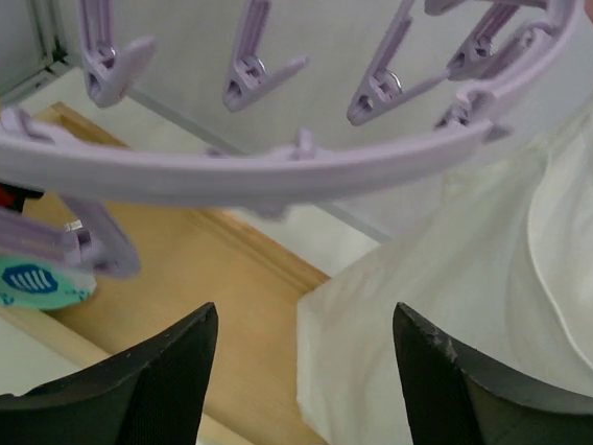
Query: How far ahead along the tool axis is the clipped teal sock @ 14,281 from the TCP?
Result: 15.1 centimeters.
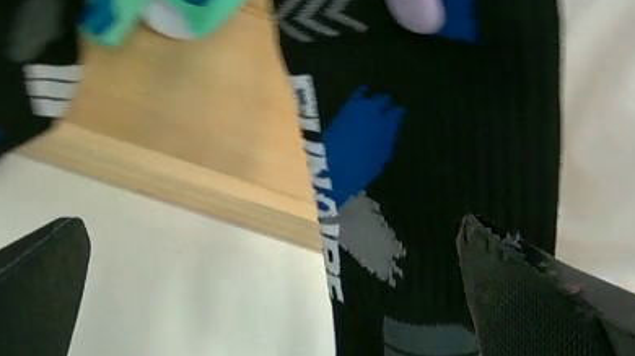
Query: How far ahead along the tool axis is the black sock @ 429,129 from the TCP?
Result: 5.5 centimeters.
